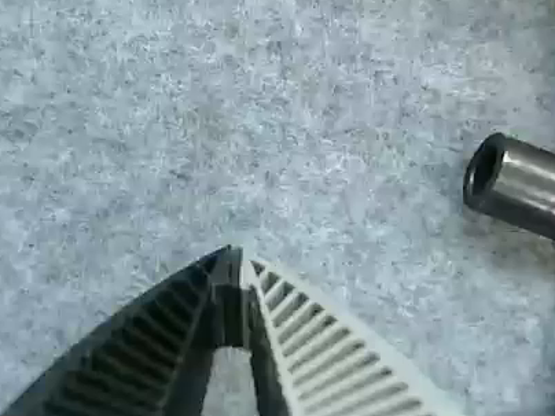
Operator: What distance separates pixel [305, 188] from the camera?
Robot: approximately 14.3 cm
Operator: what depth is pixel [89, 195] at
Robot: approximately 13.8 cm
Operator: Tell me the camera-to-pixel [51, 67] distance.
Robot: approximately 13.7 cm
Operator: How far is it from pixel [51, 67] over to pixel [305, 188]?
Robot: approximately 6.4 cm
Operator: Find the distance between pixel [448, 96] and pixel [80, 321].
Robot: approximately 9.9 cm
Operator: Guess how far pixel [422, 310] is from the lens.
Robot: approximately 14.5 cm
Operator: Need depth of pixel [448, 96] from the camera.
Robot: approximately 14.8 cm
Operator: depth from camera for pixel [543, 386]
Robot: approximately 14.8 cm
